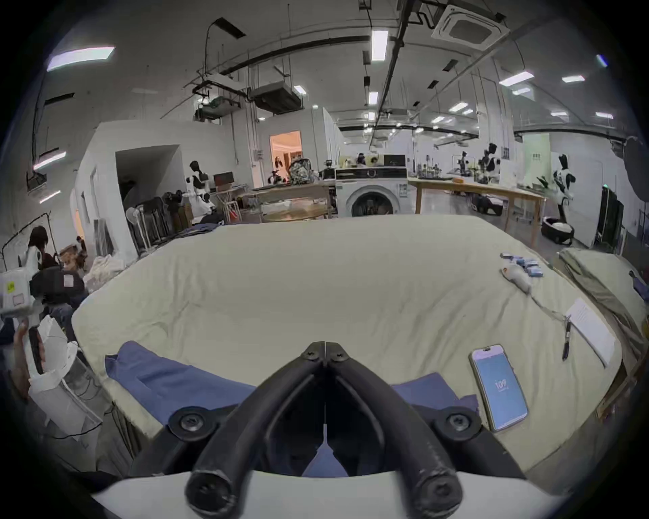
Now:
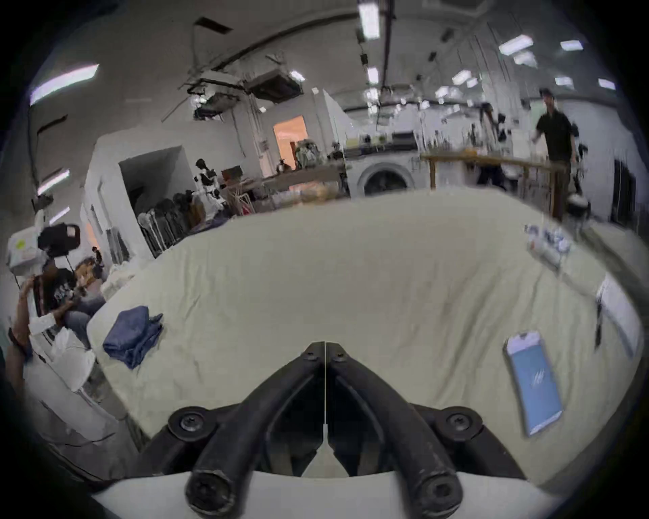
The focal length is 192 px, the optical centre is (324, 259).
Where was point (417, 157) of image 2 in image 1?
[405, 184]
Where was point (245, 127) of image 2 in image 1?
[243, 134]
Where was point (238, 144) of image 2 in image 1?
[233, 150]
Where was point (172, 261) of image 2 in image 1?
[162, 262]
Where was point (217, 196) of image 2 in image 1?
[207, 200]
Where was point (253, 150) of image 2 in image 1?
[246, 158]
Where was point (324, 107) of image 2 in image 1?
[322, 124]
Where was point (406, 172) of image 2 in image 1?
[393, 197]
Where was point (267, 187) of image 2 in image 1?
[257, 197]
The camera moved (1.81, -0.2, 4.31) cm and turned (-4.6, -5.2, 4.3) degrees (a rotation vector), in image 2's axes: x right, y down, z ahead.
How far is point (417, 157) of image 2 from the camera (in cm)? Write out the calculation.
In image 1: (405, 184)
Lens distortion: too large to triangulate
Depth by eye ≈ 121.9 cm
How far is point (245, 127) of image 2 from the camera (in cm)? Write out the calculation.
In image 1: (243, 134)
Lens distortion: too large to triangulate
Depth by eye ≈ 494.2 cm
